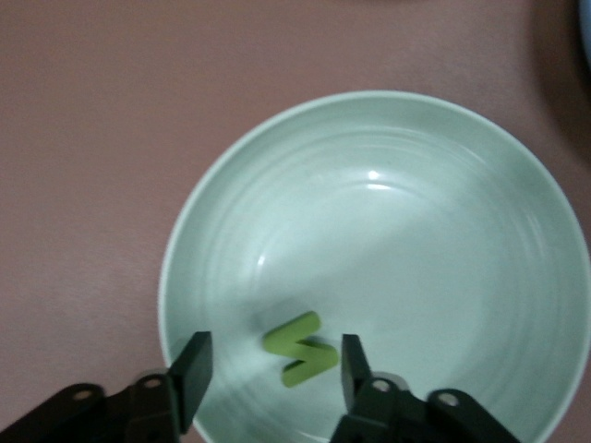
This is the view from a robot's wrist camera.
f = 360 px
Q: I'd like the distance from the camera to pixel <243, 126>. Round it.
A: Approximately 0.18 metres.
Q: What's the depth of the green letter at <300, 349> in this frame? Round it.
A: Approximately 0.18 metres.
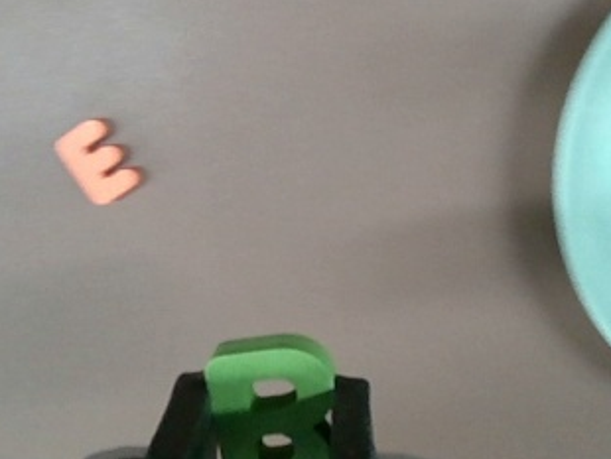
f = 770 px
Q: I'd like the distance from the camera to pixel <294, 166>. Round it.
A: Approximately 0.31 metres.
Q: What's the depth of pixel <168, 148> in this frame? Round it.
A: Approximately 0.31 metres.
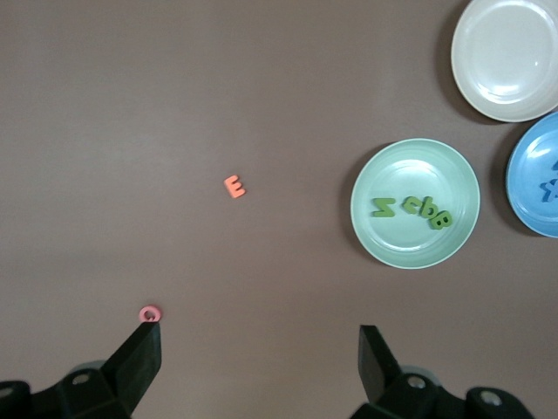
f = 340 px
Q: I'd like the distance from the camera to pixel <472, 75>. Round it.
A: Approximately 0.50 metres.
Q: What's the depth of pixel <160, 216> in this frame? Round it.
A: Approximately 0.53 metres.
